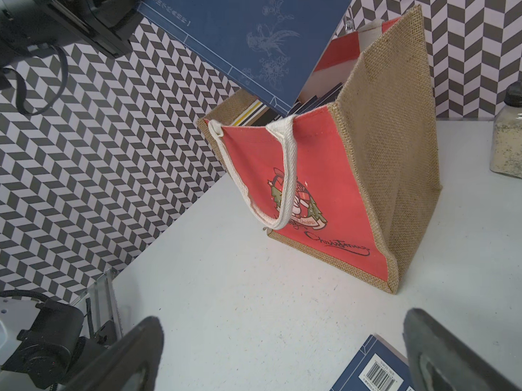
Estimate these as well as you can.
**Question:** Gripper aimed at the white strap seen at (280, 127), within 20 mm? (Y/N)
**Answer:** N.

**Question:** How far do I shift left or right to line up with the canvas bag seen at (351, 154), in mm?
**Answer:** Right 73 mm.

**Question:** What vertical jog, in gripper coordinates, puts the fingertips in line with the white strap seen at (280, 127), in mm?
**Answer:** Up 38 mm.

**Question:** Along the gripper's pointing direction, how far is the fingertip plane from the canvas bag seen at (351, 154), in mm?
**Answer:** Approximately 124 mm.

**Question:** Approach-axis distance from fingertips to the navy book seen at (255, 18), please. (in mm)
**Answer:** Approximately 213 mm.

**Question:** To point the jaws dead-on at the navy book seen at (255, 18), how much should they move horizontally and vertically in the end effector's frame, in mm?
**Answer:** Left 7 mm / up 120 mm.

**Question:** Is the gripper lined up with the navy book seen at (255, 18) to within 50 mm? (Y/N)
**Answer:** N.

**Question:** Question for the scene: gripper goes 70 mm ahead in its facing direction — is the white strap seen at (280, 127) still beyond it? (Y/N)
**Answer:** Y.

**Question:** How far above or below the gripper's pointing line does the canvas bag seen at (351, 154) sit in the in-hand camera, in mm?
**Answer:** Up 22 mm.

